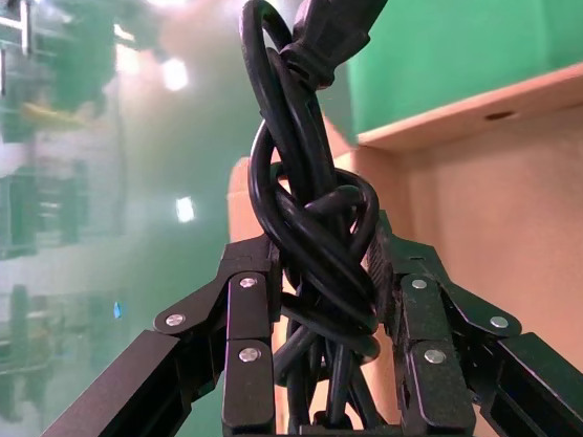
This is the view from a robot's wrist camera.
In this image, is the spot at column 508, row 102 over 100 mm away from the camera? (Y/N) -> Y
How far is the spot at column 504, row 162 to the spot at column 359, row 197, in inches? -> 7.9 in
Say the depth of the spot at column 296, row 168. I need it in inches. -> 5.8 in
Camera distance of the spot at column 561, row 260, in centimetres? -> 27.9 cm
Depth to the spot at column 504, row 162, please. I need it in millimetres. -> 304 mm
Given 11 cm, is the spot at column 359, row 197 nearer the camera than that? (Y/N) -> N
